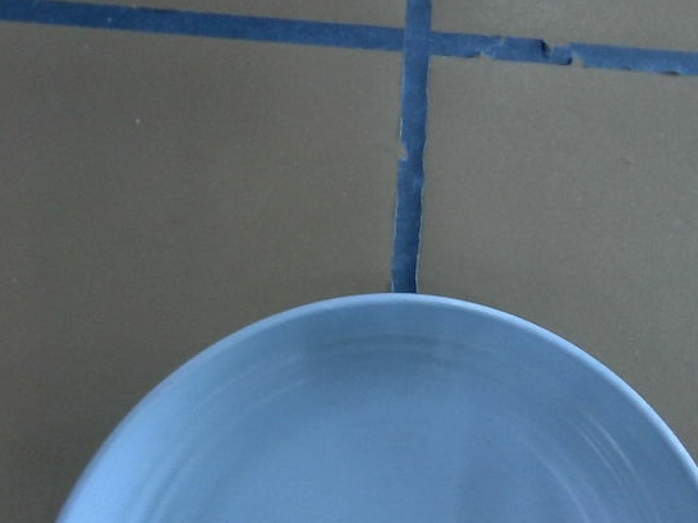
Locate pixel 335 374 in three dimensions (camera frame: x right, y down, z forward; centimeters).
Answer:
(-0.4, 3.7, 19.5)

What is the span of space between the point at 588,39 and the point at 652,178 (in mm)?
59

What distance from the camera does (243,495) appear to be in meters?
0.190

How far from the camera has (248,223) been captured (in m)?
0.209

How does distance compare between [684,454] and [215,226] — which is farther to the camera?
[215,226]

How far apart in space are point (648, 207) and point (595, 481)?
0.098 metres

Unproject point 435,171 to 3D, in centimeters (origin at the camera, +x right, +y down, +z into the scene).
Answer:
(3.1, -3.2, 21.3)

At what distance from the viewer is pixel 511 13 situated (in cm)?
22.5

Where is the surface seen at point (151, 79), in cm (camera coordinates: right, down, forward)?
(-7.2, -6.6, 21.9)

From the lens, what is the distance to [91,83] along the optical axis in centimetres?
21.8

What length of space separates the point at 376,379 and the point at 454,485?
0.140 feet

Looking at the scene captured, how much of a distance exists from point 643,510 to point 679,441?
30 mm

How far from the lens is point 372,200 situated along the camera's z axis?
211 mm

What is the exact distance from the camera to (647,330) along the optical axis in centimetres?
20.3

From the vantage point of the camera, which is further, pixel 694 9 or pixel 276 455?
pixel 694 9

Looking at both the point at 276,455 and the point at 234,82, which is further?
the point at 234,82

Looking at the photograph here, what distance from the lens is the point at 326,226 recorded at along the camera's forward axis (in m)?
0.209

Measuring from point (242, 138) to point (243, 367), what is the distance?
0.272 feet

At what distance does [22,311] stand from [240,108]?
0.102 m

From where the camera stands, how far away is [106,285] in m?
0.205

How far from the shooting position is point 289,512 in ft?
0.621
